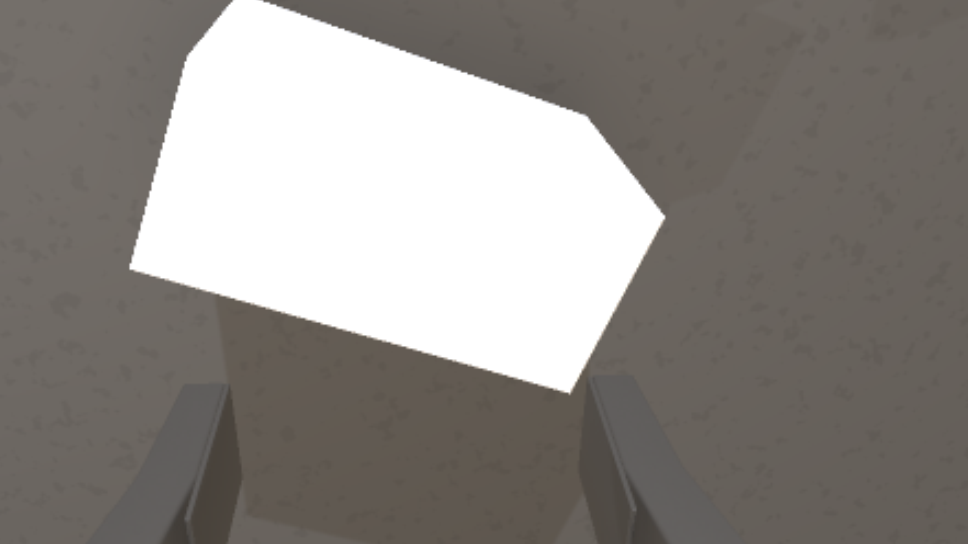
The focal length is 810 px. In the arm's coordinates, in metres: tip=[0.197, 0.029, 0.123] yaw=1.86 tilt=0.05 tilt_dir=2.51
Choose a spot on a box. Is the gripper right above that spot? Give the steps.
Box: pixel (391, 198)
Spot straight below the gripper: (398, 273)
Gap right in the picture ≈ -0.002 m
Gap up in the picture ≈ 0.019 m
Picture right, in the arm's axes = (cos(yaw), sin(yaw)) = (cos(1.86), sin(1.86)) = (-0.285, 0.958)
Picture up, in the arm's axes = (-sin(yaw), cos(yaw)) = (-0.958, -0.285)
Move = gap right × picture right + gap up × picture up = -0.002 × (-0.285, 0.958) + 0.019 × (-0.958, -0.285) = (-0.018, -0.007) m
Target = tip + move = (0.197, 0.029) + (-0.018, -0.007) = (0.179, 0.022) m
Distance to move = √((-0.018)² + (-0.007)²) = 0.019 m
Lined up (within 0.02 m)? 0.019 < 0.02, so yes
